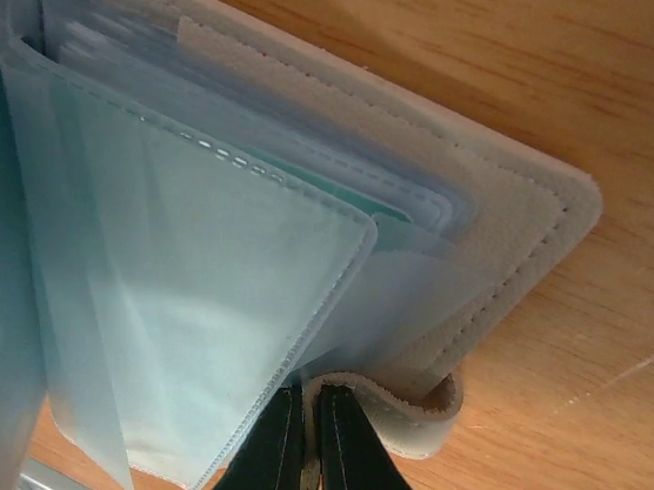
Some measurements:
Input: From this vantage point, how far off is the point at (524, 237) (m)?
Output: The point at (524, 237) sits about 0.062 m away.
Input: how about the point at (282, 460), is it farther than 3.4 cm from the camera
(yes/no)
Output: Yes
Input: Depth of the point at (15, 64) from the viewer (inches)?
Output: Around 2.5 in.
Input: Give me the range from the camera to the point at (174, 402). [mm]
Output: Roughly 103 mm from the viewpoint.
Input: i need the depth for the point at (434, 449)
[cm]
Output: The camera is 9.0 cm from the point at (434, 449).
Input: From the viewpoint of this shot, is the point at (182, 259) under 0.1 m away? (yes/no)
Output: Yes
